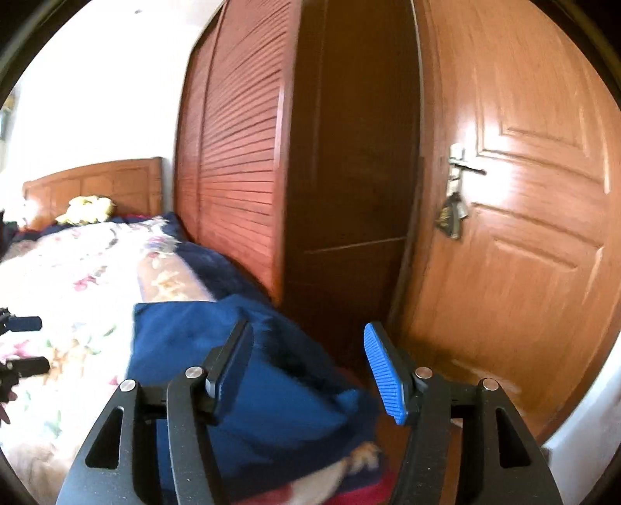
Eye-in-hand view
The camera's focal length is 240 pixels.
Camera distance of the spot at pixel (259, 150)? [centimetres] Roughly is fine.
58 centimetres
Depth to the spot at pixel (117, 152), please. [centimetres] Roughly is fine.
138 centimetres
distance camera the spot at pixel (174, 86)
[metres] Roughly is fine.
1.44 metres
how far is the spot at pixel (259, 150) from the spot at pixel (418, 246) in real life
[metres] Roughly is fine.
0.60 metres
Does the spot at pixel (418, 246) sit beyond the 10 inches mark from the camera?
yes
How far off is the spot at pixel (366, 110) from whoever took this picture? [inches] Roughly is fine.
21 inches
